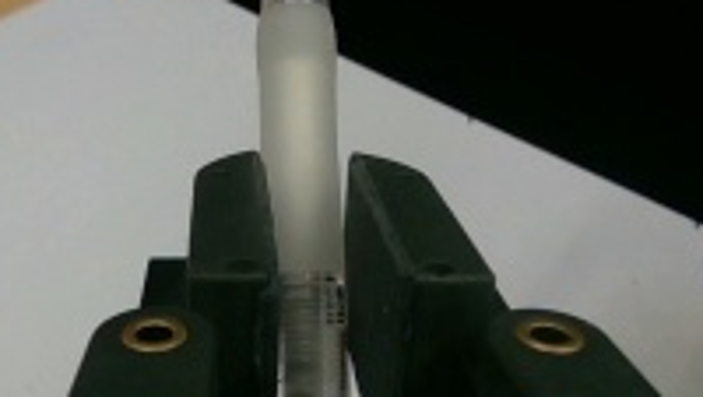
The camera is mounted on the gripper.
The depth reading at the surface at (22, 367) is 270 mm.
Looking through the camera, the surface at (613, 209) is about 403 mm away.
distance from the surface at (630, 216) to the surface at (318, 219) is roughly 334 mm
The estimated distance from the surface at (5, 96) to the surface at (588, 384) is 378 mm.
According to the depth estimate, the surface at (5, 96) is 383 mm from the camera.
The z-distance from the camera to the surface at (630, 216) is 401 mm.
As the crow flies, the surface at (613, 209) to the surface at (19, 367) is 292 mm.
